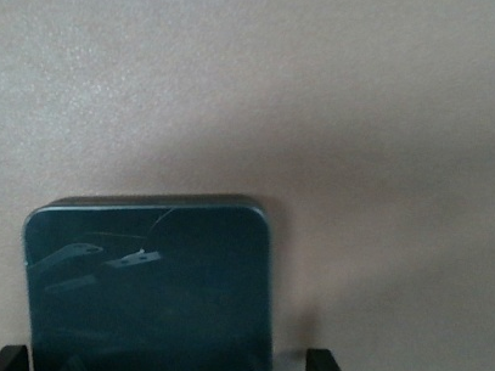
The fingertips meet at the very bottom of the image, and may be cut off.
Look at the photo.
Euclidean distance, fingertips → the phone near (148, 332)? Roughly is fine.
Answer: 30 millimetres
